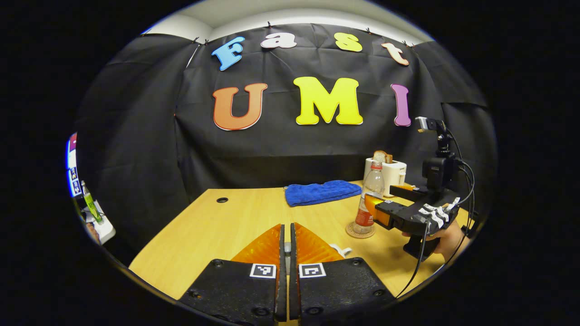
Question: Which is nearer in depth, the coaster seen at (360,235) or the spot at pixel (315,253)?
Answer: It's the spot at pixel (315,253).

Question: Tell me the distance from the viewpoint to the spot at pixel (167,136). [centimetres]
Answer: Around 57.7 centimetres.

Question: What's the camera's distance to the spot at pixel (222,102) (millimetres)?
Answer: Maybe 641 millimetres.

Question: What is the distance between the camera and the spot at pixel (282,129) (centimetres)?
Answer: The spot at pixel (282,129) sits about 64.5 centimetres away.

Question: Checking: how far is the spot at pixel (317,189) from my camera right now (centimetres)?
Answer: Close to 58.5 centimetres.

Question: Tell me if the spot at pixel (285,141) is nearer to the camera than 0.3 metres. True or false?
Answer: false

